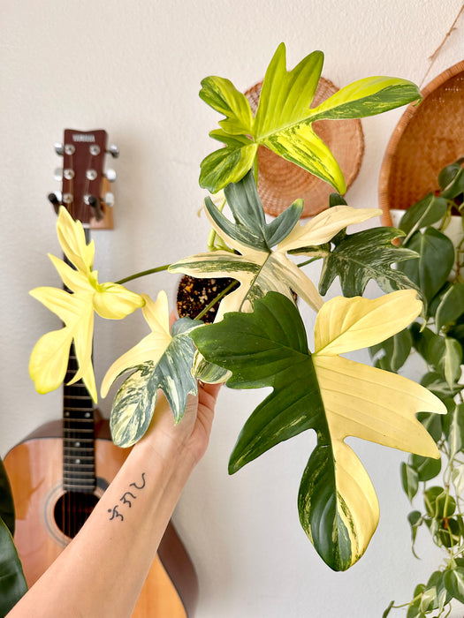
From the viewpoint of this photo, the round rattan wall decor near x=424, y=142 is 106.4 cm away.
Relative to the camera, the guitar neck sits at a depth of 111.1 cm.
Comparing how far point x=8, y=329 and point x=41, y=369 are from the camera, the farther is point x=8, y=329.
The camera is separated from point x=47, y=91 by 114.8 cm.
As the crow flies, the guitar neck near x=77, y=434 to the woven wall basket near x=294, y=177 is 62.5 cm.
